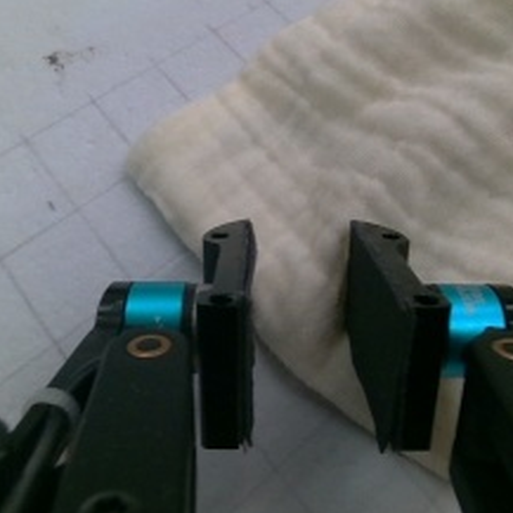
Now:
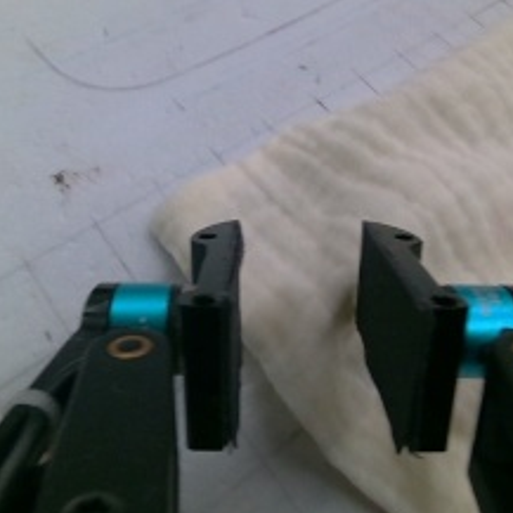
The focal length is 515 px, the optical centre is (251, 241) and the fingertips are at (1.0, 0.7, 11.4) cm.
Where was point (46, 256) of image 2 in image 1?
[44, 132]
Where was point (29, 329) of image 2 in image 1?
[32, 200]
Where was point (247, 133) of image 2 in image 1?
[243, 8]
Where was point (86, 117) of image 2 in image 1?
[76, 0]
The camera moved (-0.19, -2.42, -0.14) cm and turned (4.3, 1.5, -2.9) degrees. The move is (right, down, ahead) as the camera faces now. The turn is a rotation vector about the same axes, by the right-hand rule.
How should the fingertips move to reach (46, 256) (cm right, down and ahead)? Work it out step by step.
In image 1: (44, 132)
Lens distortion: small
Corrected for the turn = (44, 132) rotated by (-4.3, -1.5, 2.9) degrees = (36, 160)
Disparity in y = 160 - 256 = -96 px
Pixels from centre = 160 - 241 = -81 px
Depth = (focal length · move down - pixels from centre · move ahead) / disparity = (515 · (-2.42) - (-81) · (-0.14)) / (-96) = (-1246.3 - 11.34) / (-96) = -1257.64 / (-96) = 13.1 cm
Right of the camera = (x - centre x) · depth / focal length = (46 - 251) · 13.1 / 515 = -5.2 cm
Down from the camera = (y - centre y) · depth / focal length = (256 - 241) · 13.1 / 515 = 0.4 cm
From the fingertips = (right, down, depth) - fingertips = (-5.2, 0.4, 13.1) - (1.0, 0.7, 11.4) = (-6.2, -0.3, 1.7) cm
Between the fingers? no
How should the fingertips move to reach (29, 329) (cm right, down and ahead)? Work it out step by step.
In image 1: (32, 200)
Lens distortion: small
Corrected for the turn = (32, 200) rotated by (-4.3, -1.5, 2.9) degrees = (18, 227)
Disparity in y = 227 - 329 = -102 px
Pixels from centre = 227 - 241 = -14 px
Depth = (focal length · move down - pixels from centre · move ahead) / disparity = (515 · (-2.42) - (-14) · (-0.14)) / (-102) = (-1246.3 - 1.96) / (-102) = -1248.26 / (-102) = 12.2 cm
Right of the camera = (x - centre x) · depth / focal length = (29 - 251) · 12.2 / 515 = -5.3 cm
Down from the camera = (y - centre y) · depth / focal length = (329 - 241) · 12.2 / 515 = 2.1 cm
From the fingertips = (right, down, depth) - fingertips = (-5.3, 2.1, 12.2) - (1.0, 0.7, 11.4) = (-6.3, 1.4, 0.8) cm
Between the fingers? no
